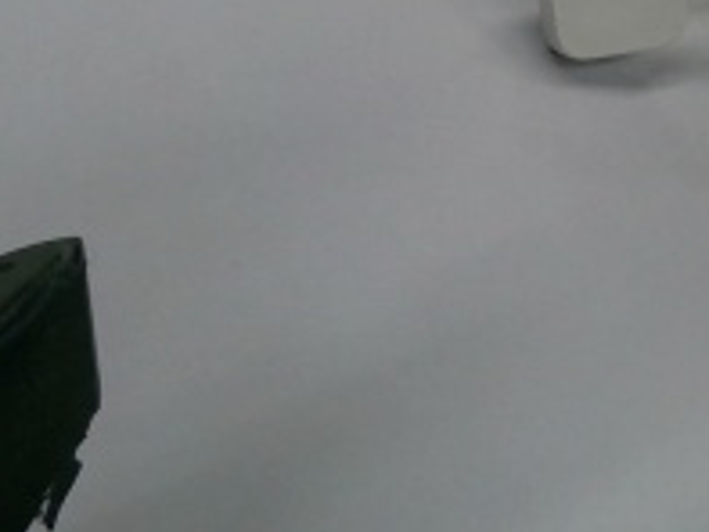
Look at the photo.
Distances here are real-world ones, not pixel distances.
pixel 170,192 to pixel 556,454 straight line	9.7 cm.
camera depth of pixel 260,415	14.6 cm.
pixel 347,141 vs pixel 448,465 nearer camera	Pixel 448,465.
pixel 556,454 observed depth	15.3 cm.
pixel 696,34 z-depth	24.0 cm.
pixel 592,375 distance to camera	16.4 cm.
